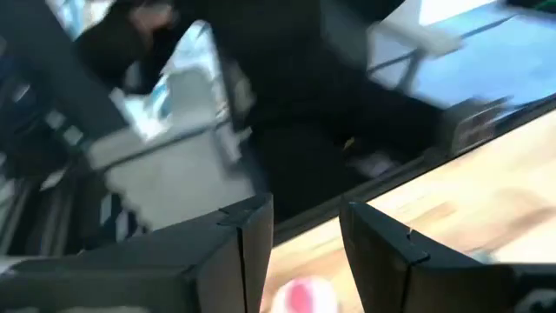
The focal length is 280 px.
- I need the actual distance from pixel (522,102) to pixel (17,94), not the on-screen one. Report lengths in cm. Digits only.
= 65.0
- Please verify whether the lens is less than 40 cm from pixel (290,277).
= Yes
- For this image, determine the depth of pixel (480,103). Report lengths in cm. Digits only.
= 28.6
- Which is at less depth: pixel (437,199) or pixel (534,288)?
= pixel (534,288)
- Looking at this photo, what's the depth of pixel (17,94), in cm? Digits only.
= 35.7
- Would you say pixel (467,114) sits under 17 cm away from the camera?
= No
